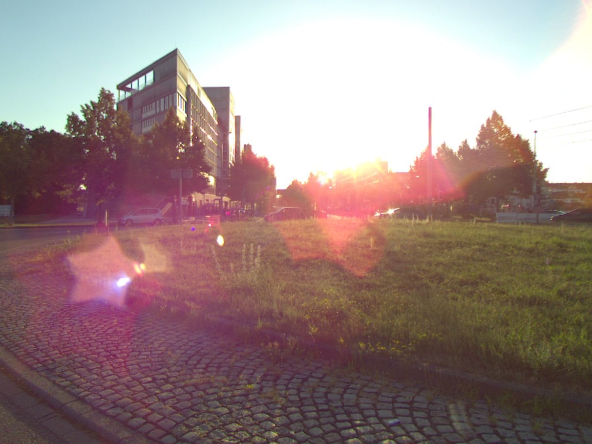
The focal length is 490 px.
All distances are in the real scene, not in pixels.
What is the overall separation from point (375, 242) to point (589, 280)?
638cm

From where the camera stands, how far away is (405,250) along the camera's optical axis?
1159cm

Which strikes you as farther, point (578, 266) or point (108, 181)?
point (108, 181)

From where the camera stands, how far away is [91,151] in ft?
146

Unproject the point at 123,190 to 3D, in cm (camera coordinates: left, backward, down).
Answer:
(1705, -4647, -300)

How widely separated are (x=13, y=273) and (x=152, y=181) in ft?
137

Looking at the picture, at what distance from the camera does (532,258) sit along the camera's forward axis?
10.4 metres

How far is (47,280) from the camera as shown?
8557mm

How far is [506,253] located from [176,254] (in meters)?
7.44

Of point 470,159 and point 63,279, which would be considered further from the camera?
point 470,159

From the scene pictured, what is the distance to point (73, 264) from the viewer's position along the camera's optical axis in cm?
976

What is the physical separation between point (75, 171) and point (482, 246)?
42.5m

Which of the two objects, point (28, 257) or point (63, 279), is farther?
point (28, 257)

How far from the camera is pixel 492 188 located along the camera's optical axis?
7169 centimetres

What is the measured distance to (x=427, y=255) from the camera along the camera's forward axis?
11.1 metres

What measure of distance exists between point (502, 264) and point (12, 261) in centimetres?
1108

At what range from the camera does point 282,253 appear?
11.0 metres

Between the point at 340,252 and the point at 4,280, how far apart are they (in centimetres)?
700

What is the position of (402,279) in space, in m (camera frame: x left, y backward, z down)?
(-1.62, -7.81, 0.85)

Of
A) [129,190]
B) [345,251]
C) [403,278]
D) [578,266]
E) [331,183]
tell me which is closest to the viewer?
[403,278]

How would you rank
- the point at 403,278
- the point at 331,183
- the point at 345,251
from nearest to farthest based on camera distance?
1. the point at 403,278
2. the point at 345,251
3. the point at 331,183

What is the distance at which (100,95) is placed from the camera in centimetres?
4749

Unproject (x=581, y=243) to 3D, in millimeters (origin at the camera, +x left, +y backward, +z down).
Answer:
(-6871, -12775, 484)
